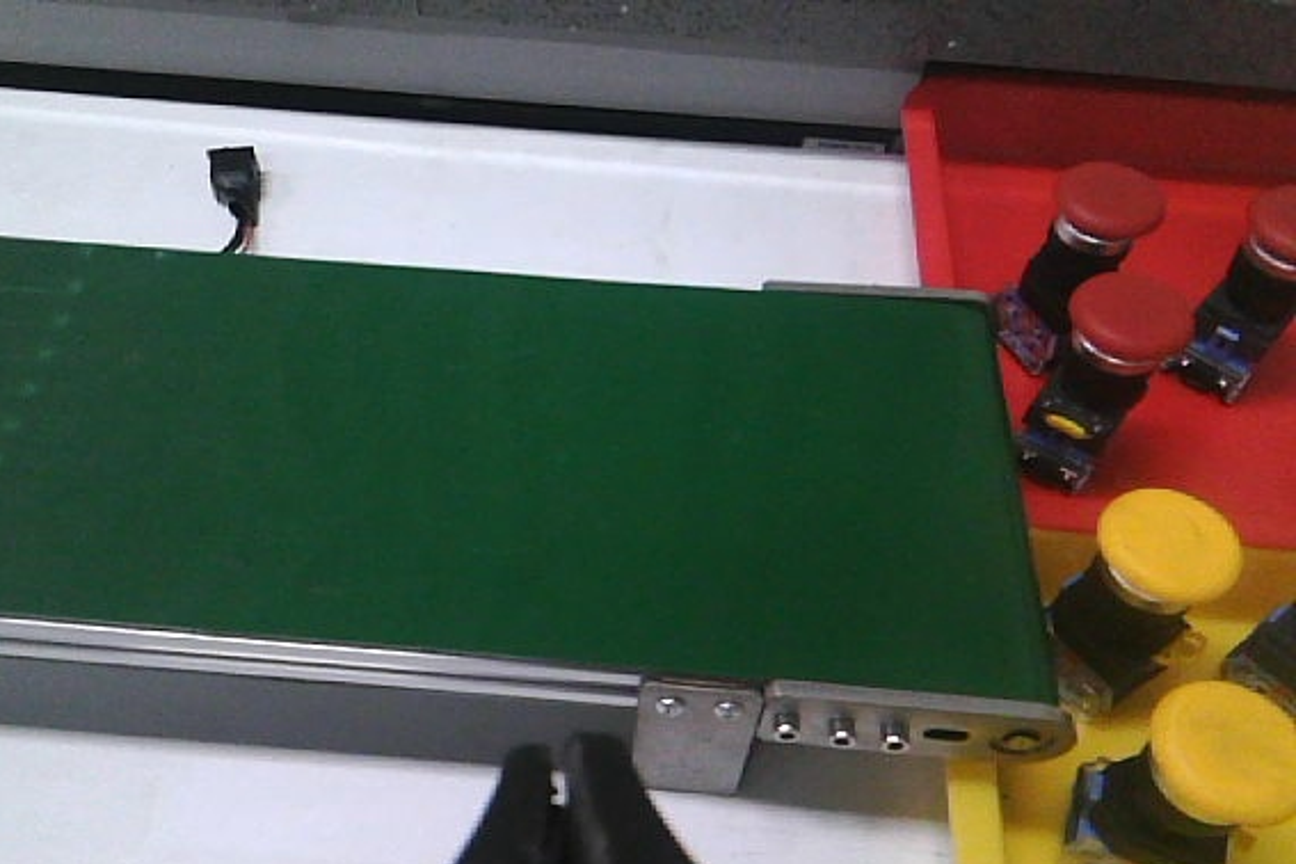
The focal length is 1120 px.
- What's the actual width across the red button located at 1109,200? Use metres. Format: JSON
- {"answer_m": 0.036}
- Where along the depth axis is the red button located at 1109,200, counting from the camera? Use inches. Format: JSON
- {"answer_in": 15.7}
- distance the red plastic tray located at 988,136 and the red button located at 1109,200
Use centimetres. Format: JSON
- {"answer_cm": 13.3}
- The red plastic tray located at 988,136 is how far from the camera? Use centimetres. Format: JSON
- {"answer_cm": 51.6}
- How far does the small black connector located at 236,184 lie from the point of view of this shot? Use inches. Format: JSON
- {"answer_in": 19.7}
